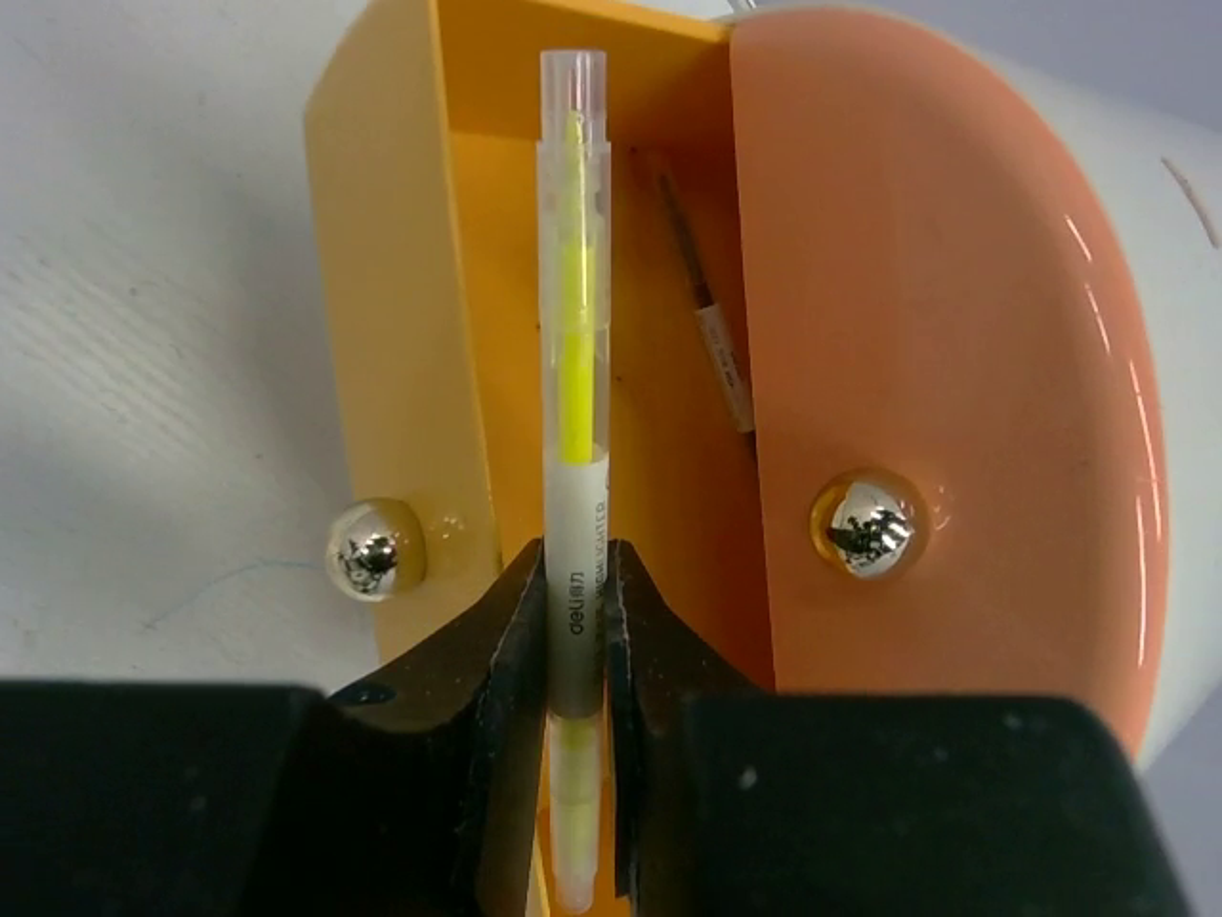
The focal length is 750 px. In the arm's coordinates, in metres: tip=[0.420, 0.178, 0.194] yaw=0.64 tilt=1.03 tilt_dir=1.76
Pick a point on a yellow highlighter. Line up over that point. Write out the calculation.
Yellow highlighter: at (575, 151)
Spot straight below the gripper: (333, 507)
Gap right in the picture ≈ -0.034 m, ignoring height (the point only appears right of the landing spot because of the viewpoint)
Gap up in the picture ≈ 0.055 m
Picture right, in the arm's axes = (cos(yaw), sin(yaw)) = (cos(0.64), sin(0.64)) = (0.802, 0.597)
Picture up, in the arm's axes = (-sin(yaw), cos(yaw)) = (-0.597, 0.802)
Move = gap right · picture right + gap up · picture up = -0.034 · (0.802, 0.597) + 0.055 · (-0.597, 0.802) = (-0.060, 0.024) m
Goal = tip + move = (0.420, 0.178) + (-0.060, 0.024) = (0.360, 0.202) m
Distance to move = √((-0.060)² + 0.024²) = 0.065 m
Already lined up (within 0.02 m)? 0.065 ≥ 0.02, so no
